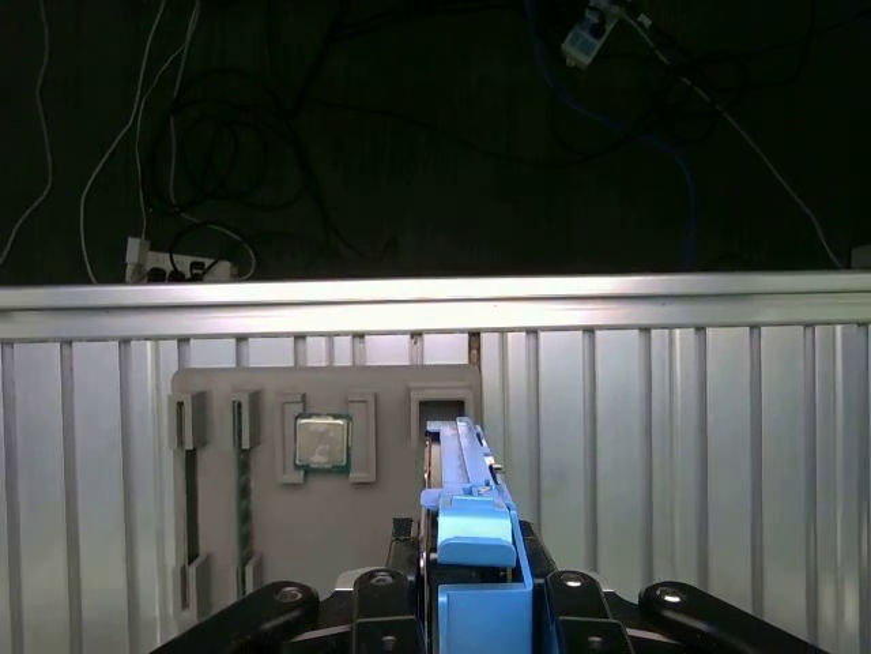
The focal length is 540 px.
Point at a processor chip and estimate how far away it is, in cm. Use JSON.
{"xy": [321, 443], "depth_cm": 34.9}
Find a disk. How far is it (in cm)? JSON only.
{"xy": [456, 470], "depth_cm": 17.6}
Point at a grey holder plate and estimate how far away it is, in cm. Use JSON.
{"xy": [272, 532], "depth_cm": 35.9}
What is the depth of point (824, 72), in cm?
122.8
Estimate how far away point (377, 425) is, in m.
0.359
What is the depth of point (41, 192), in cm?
117.9
